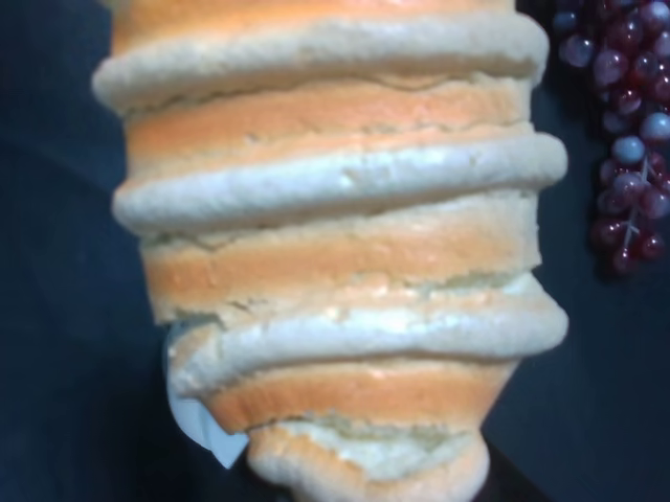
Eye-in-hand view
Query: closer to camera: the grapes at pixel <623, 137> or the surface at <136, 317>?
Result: surface at <136, 317>
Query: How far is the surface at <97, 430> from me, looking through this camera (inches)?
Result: 13.0
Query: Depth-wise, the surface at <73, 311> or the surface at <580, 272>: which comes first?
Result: surface at <73, 311>
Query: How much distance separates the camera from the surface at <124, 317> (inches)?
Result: 13.0
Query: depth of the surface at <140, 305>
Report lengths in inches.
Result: 13.1
